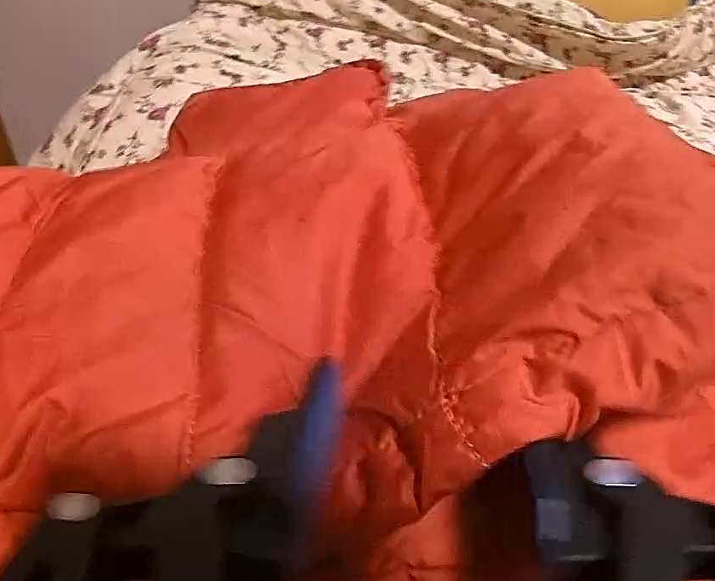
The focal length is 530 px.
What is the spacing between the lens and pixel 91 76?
119.6 cm

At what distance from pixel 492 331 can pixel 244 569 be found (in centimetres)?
6.7

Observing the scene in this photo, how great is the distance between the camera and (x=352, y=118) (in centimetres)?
21.5

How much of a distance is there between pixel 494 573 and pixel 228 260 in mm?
106

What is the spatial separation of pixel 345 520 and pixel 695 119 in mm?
527

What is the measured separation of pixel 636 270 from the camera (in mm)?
104

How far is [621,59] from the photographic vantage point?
0.658 m

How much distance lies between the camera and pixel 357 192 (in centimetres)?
16.9

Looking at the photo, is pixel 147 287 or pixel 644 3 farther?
pixel 644 3

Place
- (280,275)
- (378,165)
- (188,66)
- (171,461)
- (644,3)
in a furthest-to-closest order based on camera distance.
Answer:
(644,3), (188,66), (378,165), (280,275), (171,461)

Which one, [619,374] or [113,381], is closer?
[619,374]

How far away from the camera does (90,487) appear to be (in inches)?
4.40

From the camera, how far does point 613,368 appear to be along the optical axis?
9.7 cm

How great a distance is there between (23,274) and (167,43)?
20.17 inches

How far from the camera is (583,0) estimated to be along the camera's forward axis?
2.217 feet

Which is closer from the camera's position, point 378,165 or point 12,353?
point 12,353

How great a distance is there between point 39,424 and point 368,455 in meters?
0.087

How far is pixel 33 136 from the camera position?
133.5cm

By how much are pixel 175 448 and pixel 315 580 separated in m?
0.044

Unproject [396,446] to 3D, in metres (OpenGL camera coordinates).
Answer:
(0.007, -0.031, -0.101)

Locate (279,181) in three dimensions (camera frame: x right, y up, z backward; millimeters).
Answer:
(-26, 36, -170)

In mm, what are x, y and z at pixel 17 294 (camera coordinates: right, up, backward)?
(-110, -4, -144)

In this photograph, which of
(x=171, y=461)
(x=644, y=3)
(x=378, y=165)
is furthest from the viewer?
(x=644, y=3)
